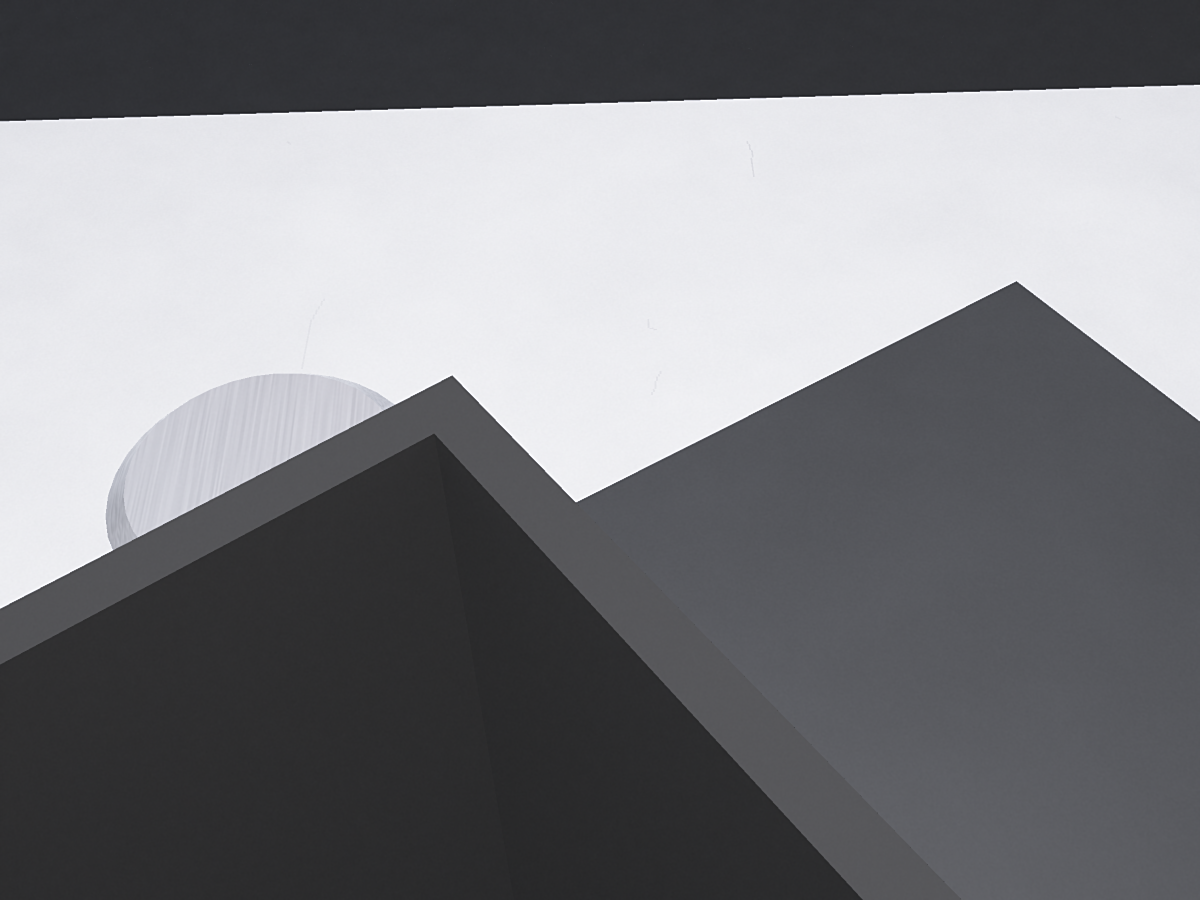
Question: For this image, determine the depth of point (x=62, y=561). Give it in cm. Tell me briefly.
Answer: 38.7 cm or so.

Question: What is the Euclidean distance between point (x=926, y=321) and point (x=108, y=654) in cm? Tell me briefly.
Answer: About 32.5 cm apart.

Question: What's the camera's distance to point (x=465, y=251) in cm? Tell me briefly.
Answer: Maybe 47.3 cm.

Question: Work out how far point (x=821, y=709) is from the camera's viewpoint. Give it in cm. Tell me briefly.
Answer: Roughly 30.2 cm from the viewpoint.

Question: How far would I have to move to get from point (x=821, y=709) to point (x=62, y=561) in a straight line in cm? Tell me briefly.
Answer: Around 21.7 cm.

